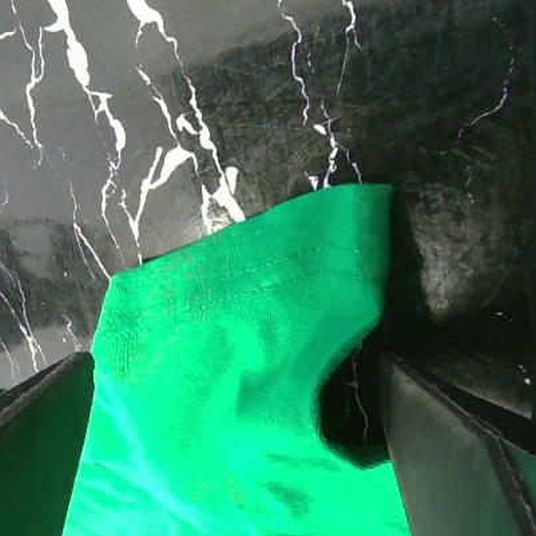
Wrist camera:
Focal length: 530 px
Input: What left-right shift would put the TCP in line with the green cloth at (214,499)?
Output: The lateral move that lines the hand up with the green cloth at (214,499) is 0.8cm left.
Input: Depth estimate for the green cloth at (214,499), please.
Output: In this image, the depth of the green cloth at (214,499) is roughly 21.1cm.
